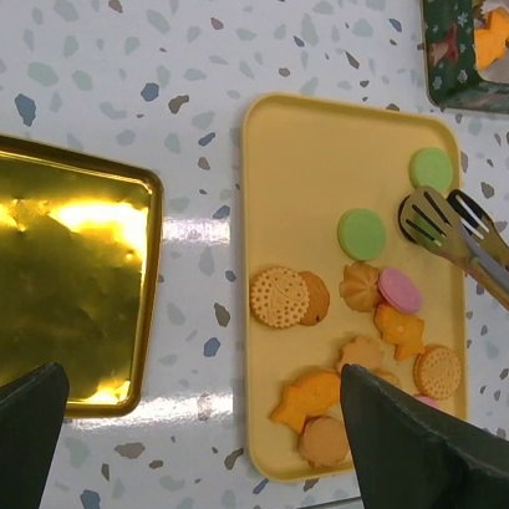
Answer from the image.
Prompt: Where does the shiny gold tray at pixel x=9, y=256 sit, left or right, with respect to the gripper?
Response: left

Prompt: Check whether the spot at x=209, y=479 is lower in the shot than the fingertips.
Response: yes

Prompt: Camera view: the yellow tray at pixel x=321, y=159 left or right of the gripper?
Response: right

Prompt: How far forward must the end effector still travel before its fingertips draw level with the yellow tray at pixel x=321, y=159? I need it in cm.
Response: roughly 27.2 cm

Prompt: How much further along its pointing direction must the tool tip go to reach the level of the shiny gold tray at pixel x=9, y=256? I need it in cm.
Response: roughly 15.0 cm

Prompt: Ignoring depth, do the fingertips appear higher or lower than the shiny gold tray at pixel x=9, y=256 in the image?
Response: lower

